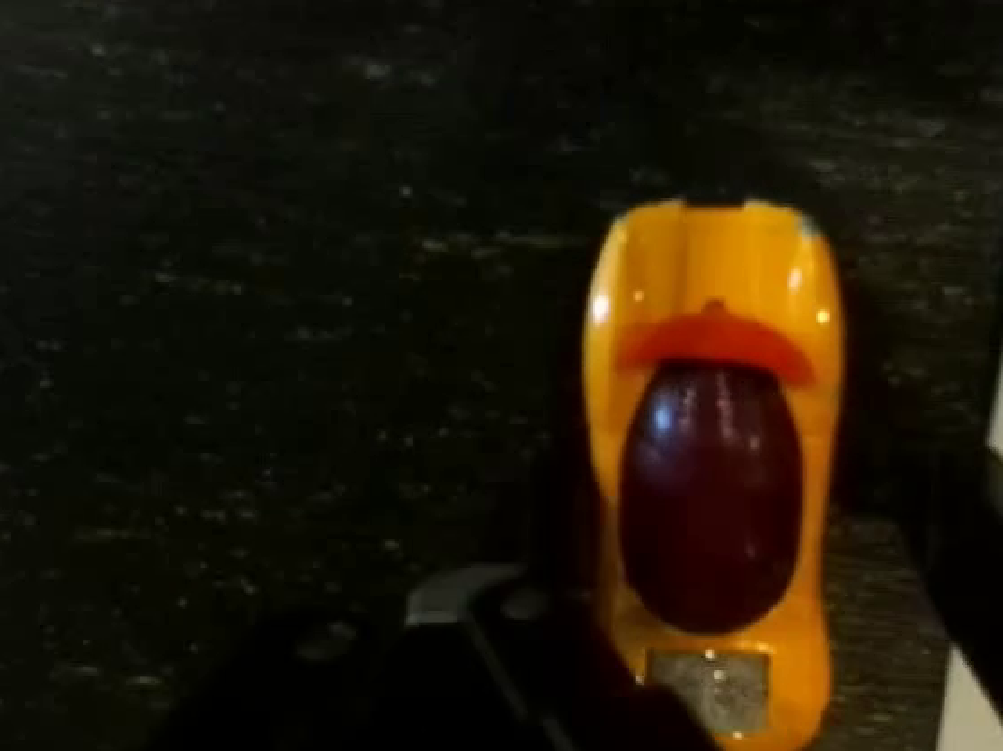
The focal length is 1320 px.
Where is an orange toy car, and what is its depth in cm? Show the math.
Location: (709, 300)
Endpoints: (597, 489), (827, 489)
Size in pixels = 827 - 597 = 230 px
Actual size ≈ 2.7 cm
Distance = focal length × actual size / size in pixels = 1320 × 2.7 / 230 = 15.5 cm
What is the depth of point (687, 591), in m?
0.149
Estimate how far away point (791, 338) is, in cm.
15.0
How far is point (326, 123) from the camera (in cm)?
16.9
